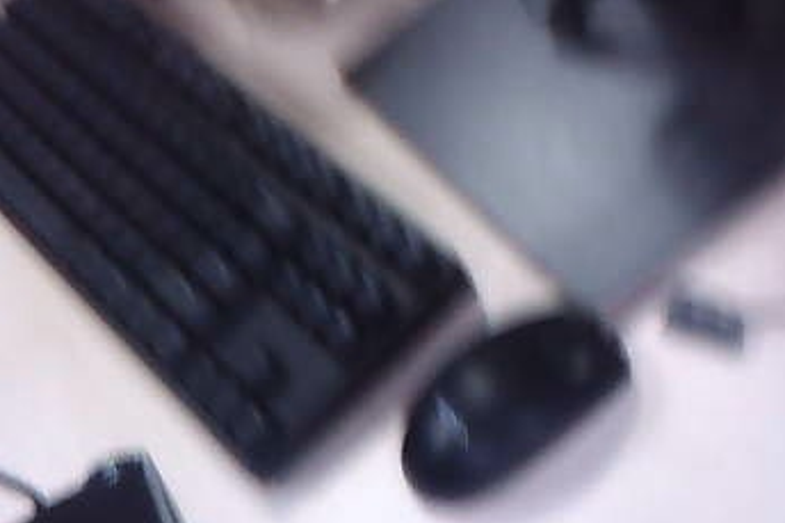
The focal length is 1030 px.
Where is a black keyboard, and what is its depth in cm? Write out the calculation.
Position in the image: (265, 284)
Opposite edges: (85, 296), (270, 117)
Size in pixels = sqrt((270 - 85)**2 + (296 - 117)**2) = 257 px
True size ~ 13.0 cm
Depth = focal length * true size / size in pixels = 1030 * 13.0 / 257 = 52.1 cm
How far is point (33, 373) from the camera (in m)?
0.538
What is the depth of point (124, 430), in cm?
50.9
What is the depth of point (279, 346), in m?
0.480
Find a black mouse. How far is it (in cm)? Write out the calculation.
Position in the image: (530, 380)
Opposite edges: (406, 474), (604, 323)
Size in pixels = sqrt((604 - 406)**2 + (474 - 323)**2) = 249 px
True size ~ 10.9 cm
Depth = focal length * true size / size in pixels = 1030 * 10.9 / 249 = 45.1 cm
